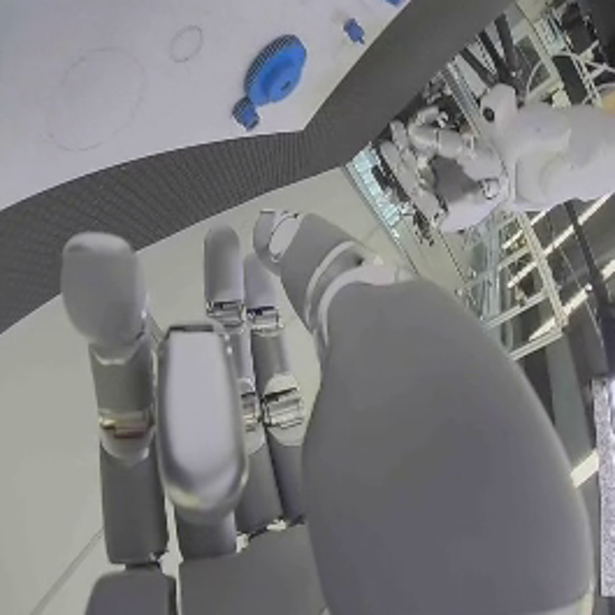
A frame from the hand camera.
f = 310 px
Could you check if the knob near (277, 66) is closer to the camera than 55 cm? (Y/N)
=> Y.
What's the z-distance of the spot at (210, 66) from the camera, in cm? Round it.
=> 21 cm.
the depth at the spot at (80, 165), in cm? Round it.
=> 19 cm.
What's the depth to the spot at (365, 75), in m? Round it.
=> 0.41 m.
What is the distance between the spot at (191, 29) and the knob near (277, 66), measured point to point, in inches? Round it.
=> 4 in.
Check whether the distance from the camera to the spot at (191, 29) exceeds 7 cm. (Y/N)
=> Y.
